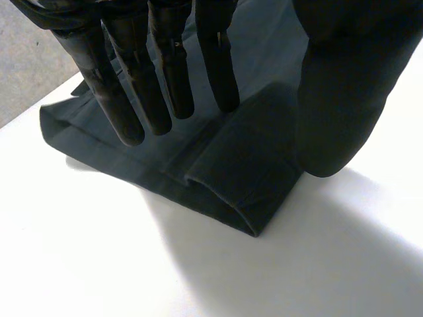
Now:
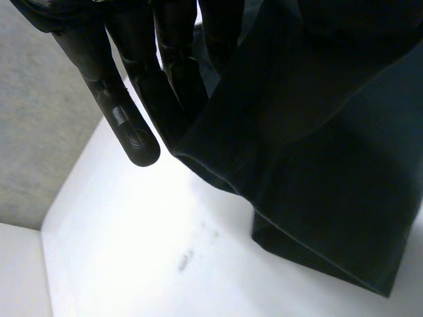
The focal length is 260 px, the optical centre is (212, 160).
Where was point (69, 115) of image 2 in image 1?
[34, 60]
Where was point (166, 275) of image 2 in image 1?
[5, 233]
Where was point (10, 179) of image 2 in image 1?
out of view
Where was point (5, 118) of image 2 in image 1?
out of view
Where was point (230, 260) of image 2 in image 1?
[73, 228]
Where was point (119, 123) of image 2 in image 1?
moved
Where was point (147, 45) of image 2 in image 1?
moved
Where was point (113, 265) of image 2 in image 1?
out of view
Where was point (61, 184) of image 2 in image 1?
out of view
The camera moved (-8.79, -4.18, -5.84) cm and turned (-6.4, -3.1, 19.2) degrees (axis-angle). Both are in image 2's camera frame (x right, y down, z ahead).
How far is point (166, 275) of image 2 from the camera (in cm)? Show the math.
Same point in image 1: (5, 233)
Lens distortion: small
Without the rotation = (5, 233) rotated by (6.4, 3.1, -19.2) degrees = (62, 257)
Disparity in x = 62 − 166 = -104 px
Pixels from centre = 62 − 212 = -150 px
Depth = (focal length × move right − pixels from centre × move ahead) / disparity = (260 × (-8.79) − (-150) × (-5.84)) / (-104) = (-2285.4 − 876) / (-104) = -3161.4 / (-104) = 30.4 cm
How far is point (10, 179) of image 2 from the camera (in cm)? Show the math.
Same point in image 1: out of view, so can't triangulate
Depth ≈ 65.2 cm
